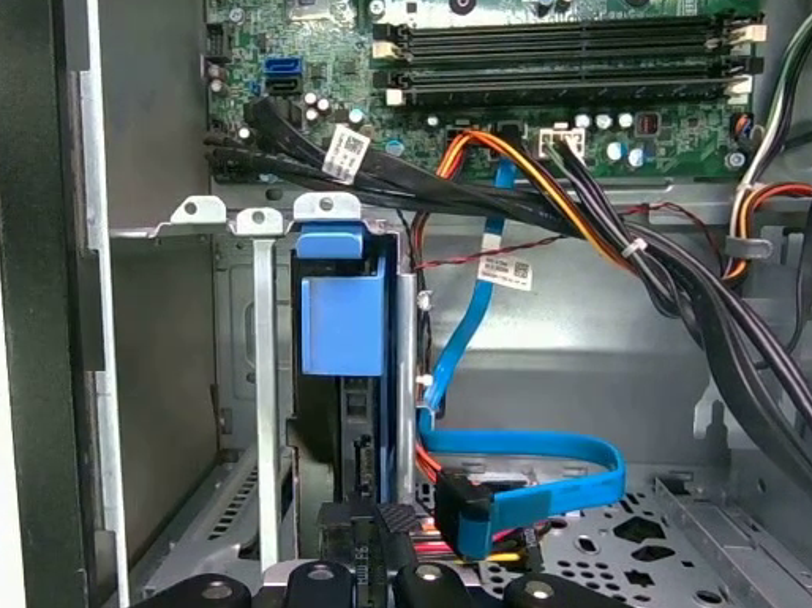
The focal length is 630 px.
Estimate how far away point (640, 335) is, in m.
0.31
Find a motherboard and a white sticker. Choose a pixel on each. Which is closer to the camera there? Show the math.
Motherboard: pixel (596, 26), depth ≈ 27.2 cm
White sticker: pixel (349, 147), depth ≈ 22.7 cm
Depths: 22.7 < 27.2
Closer: white sticker
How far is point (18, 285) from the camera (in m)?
0.16
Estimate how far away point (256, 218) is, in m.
0.17
